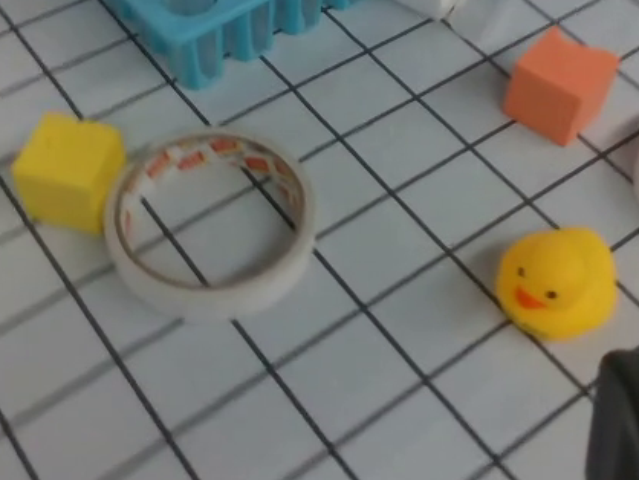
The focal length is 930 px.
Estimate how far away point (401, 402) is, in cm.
37.9
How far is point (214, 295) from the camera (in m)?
0.39
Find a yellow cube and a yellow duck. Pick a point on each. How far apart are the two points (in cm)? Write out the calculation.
Yellow cube: pixel (68, 165), depth ≈ 40.2 cm
Yellow duck: pixel (557, 275), depth ≈ 37.4 cm
Difference across the image ≈ 20.8 cm
Depth difference = 40.2 - 37.4 = 2.8 cm
Straight-line distance = √(difference across the image² + depth difference²) = √(20.8² + 2.8²) = 21.0 cm
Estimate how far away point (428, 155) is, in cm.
46.6
